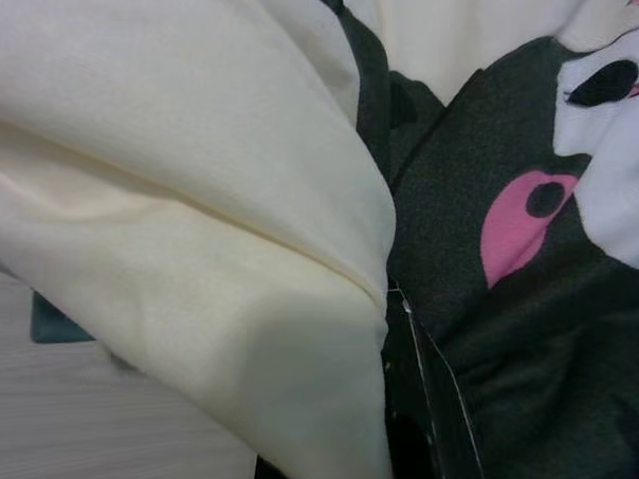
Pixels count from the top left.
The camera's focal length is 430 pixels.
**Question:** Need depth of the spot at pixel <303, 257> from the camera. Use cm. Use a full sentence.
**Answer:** The camera is separated from the spot at pixel <303, 257> by 6.5cm.

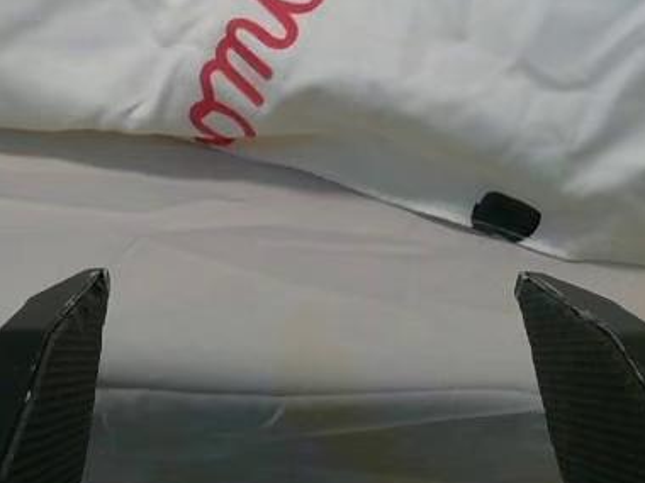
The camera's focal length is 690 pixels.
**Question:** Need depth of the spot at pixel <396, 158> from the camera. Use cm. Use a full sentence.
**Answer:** The camera is separated from the spot at pixel <396, 158> by 23.4cm.

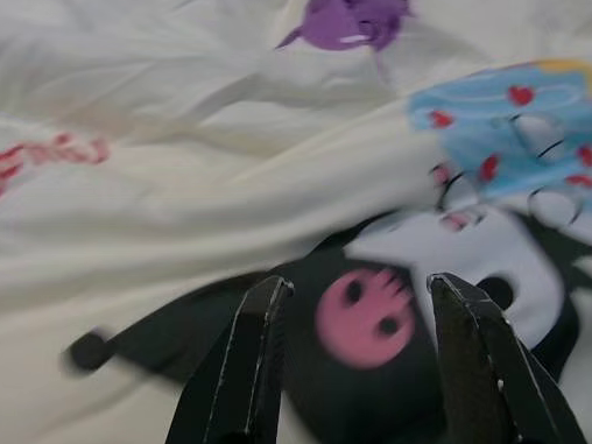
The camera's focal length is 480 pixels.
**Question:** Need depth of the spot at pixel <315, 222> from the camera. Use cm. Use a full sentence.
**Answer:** The camera is separated from the spot at pixel <315, 222> by 22.8cm.

